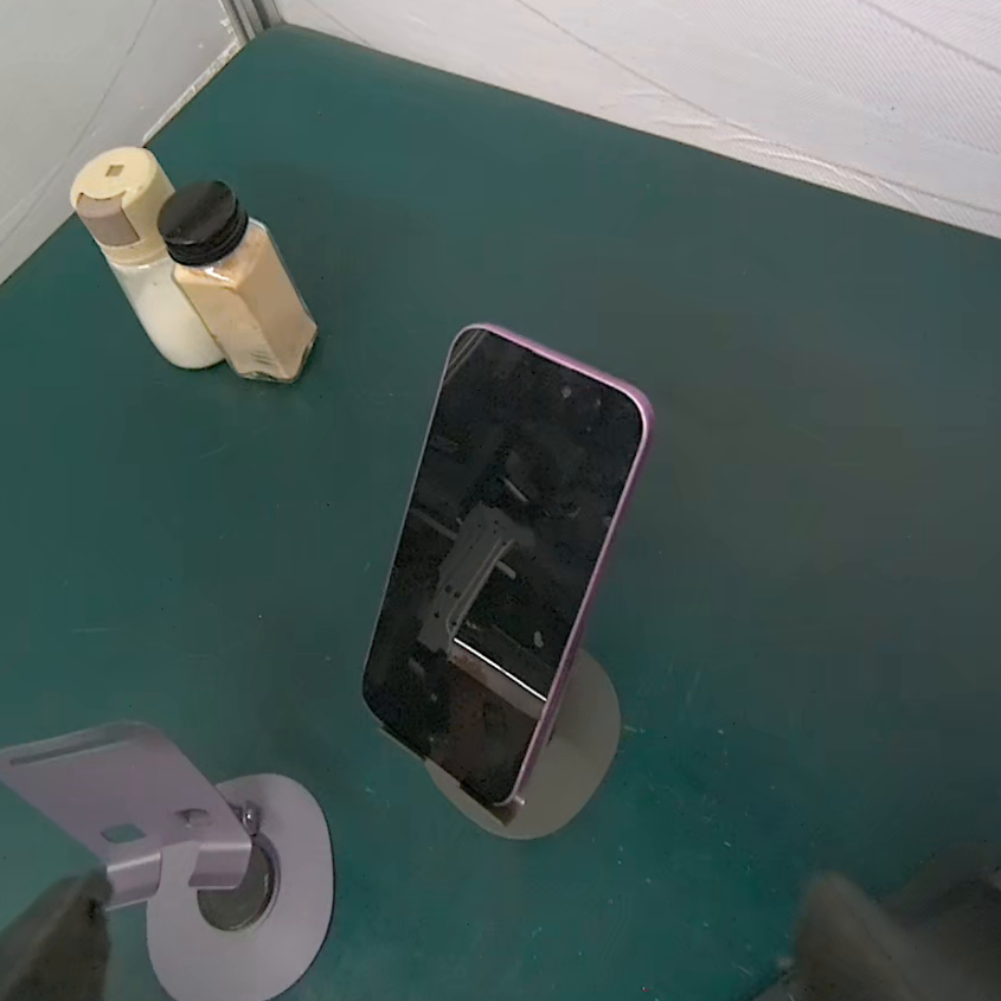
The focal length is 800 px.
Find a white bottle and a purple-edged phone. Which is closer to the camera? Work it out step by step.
White bottle: pixel (120, 192), depth ≈ 40.3 cm
Purple-edged phone: pixel (531, 464), depth ≈ 25.1 cm
Depths: 25.1 < 40.3
Closer: purple-edged phone
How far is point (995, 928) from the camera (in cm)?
18.9
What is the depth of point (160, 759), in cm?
25.7
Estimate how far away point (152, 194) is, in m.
0.407
